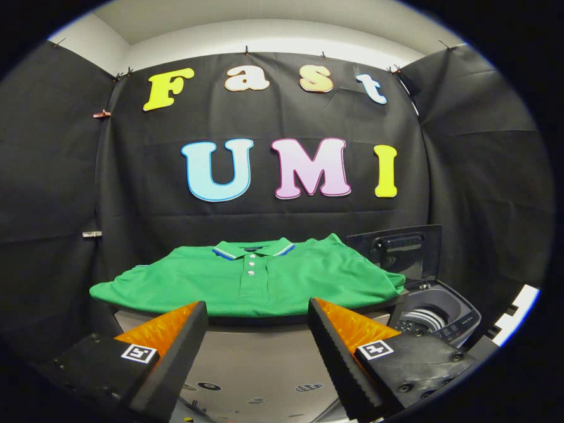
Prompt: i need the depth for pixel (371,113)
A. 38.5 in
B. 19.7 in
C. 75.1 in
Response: A

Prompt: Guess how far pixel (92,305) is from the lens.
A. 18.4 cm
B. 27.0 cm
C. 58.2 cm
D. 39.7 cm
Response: C

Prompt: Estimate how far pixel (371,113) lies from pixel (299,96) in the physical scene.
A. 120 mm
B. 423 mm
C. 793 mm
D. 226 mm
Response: B

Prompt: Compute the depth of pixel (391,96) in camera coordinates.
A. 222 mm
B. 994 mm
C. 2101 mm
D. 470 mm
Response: B

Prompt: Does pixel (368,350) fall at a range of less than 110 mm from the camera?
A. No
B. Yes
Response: B

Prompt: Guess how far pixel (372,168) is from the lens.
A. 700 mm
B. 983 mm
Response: B

